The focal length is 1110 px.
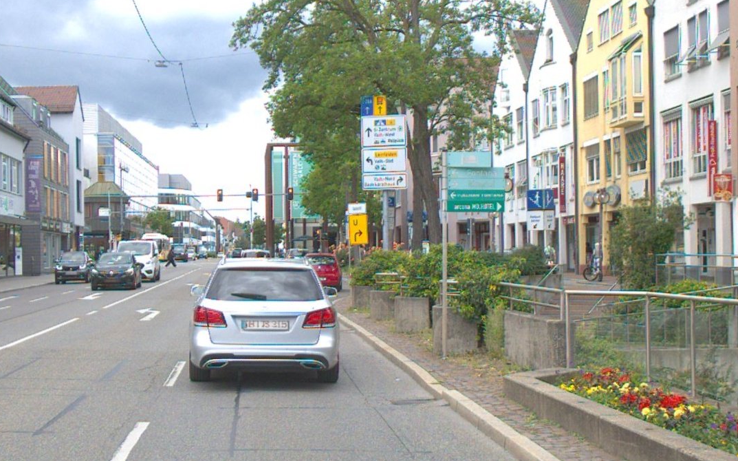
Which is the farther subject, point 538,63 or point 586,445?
point 538,63

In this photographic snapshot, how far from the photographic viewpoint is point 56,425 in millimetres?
9816

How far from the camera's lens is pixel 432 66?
37789 mm

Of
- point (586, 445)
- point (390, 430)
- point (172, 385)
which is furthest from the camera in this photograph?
point (172, 385)

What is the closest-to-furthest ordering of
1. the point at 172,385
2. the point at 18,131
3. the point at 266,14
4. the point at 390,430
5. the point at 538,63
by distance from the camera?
the point at 390,430 < the point at 172,385 < the point at 266,14 < the point at 18,131 < the point at 538,63

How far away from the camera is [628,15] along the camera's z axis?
54.2 meters

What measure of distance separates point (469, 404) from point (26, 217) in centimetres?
6241

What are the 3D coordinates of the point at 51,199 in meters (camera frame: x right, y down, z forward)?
(-21.43, -2.02, 73.81)

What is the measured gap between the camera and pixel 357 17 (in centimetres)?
4235

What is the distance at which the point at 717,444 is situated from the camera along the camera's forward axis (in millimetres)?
7536

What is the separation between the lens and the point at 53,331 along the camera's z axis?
819 inches

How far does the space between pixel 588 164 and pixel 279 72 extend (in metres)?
23.4

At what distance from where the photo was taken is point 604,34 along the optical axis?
190 feet

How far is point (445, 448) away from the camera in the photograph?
9.01 m

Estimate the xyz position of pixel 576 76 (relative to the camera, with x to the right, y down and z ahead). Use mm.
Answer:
(11327, -8065, 62239)

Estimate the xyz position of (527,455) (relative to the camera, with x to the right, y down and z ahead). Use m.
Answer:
(1.21, 1.65, 8.61)

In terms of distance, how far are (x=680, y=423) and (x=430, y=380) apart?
4.92 metres

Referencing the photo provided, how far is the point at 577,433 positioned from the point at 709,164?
36795mm

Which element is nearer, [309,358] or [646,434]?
[646,434]

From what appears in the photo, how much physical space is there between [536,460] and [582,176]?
54.4m

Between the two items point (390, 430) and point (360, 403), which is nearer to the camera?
point (390, 430)

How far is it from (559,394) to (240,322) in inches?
158

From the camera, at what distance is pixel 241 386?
1301 centimetres
